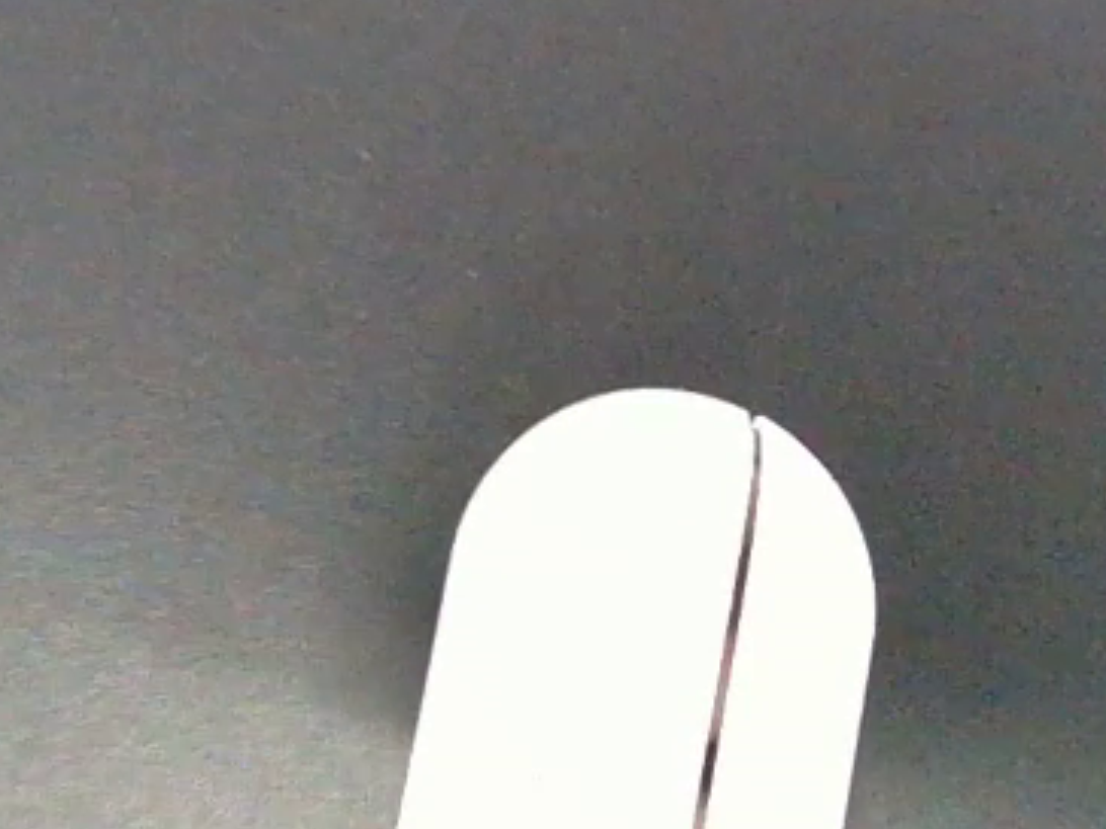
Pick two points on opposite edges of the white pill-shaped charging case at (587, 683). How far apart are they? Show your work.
Physical size ≈ 4.1 cm
Opposite edges: (432, 659), (858, 727)
Apparent size = √((858 - 432)² + (727 - 659)²) = 431 px
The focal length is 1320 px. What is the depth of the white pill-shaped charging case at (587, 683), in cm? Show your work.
Depth = focal length · physical size / apparent size = 1320 · 4.1 / 431 = 12.6 cm
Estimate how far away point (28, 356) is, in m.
0.149
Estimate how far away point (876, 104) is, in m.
0.146
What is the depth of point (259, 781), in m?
0.140
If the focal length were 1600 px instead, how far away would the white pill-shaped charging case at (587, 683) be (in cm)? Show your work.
Depth = focal length · physical size / apparent size = 1600 · 4.1 / 431 = 15.2 cm
